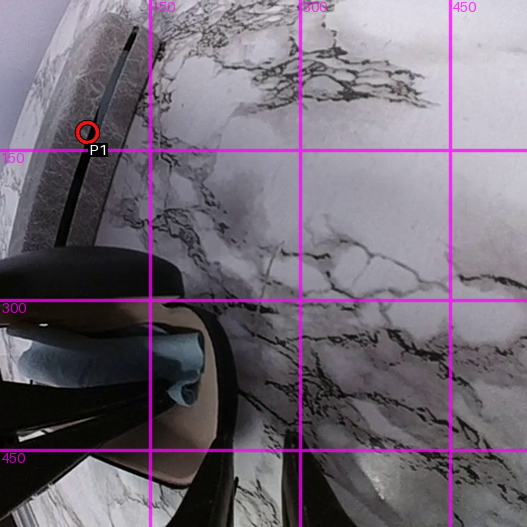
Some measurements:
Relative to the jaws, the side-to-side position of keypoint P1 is 3.4 inches to the left.
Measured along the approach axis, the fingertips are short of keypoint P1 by 4.9 inches.
